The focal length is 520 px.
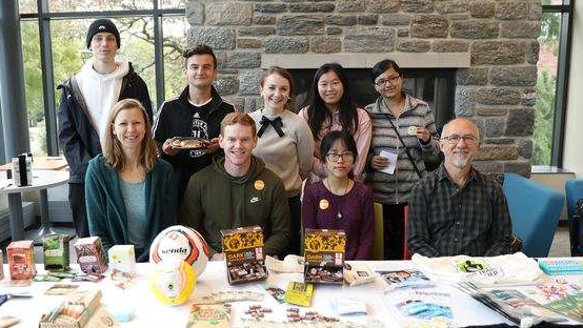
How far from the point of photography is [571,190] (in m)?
3.67

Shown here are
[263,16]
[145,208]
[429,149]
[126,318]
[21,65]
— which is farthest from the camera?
[21,65]

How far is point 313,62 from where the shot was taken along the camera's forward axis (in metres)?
4.31

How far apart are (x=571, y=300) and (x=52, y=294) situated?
1595mm

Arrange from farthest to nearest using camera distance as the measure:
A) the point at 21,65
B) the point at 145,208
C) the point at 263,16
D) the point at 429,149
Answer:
the point at 21,65 → the point at 263,16 → the point at 429,149 → the point at 145,208

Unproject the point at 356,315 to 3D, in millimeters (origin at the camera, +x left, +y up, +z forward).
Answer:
(-184, -435, 1495)

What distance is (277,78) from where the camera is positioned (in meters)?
2.62

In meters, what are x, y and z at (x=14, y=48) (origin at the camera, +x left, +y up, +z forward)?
(2.66, 1.11, 4.94)

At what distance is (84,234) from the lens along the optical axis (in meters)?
2.97

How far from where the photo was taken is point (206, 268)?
185cm

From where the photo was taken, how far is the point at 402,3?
4309 millimetres

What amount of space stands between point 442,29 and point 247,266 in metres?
3.30

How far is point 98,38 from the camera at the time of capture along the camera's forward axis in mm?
2785

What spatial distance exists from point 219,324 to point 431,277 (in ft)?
2.50

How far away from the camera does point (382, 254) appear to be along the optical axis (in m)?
2.51

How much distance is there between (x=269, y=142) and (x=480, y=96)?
2.54 meters

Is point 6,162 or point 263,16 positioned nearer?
point 263,16

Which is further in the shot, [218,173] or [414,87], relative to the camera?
[414,87]

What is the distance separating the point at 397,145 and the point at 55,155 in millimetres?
3973

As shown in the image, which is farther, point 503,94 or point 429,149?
point 503,94

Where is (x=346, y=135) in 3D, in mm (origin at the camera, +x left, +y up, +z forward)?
(-248, 130, 2399)

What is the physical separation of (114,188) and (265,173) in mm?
654

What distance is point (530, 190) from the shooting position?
10.7 feet
